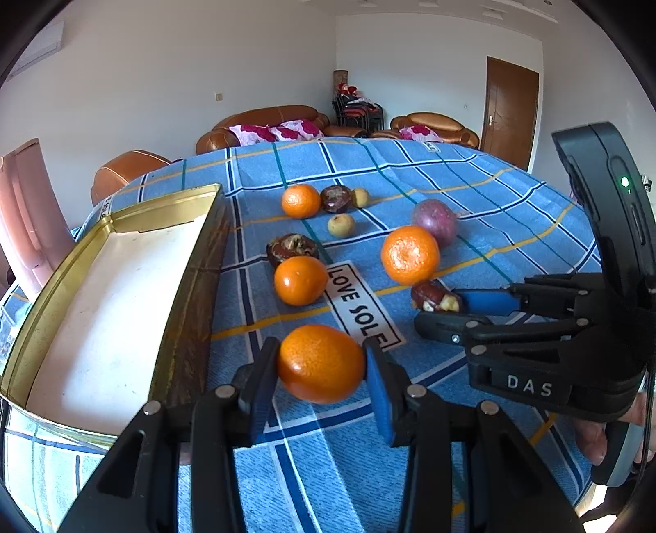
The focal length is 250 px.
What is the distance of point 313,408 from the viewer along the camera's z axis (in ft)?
0.409

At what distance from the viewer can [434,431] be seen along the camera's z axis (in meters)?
0.057

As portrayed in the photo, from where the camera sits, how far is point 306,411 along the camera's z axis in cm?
12.3

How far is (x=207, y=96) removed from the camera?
1.959 meters

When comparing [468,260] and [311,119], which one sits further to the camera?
[311,119]

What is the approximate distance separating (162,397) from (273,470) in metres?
0.065

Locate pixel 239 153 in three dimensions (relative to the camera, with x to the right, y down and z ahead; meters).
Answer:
(-0.134, -0.208, 0.359)

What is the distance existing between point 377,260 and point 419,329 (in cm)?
8.8

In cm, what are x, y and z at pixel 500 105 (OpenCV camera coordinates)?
(282.4, -273.7, 242.7)

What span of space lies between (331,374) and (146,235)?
1.037 ft

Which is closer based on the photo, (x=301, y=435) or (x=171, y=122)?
(x=301, y=435)

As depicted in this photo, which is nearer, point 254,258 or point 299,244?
point 299,244

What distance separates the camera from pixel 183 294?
0.131 metres

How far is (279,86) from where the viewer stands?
2.618 metres

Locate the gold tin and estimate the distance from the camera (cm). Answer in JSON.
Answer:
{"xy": [122, 287], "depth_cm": 20.0}

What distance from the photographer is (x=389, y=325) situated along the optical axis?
16.8 centimetres

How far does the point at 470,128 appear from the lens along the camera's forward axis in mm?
2890

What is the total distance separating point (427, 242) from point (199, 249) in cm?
17.2
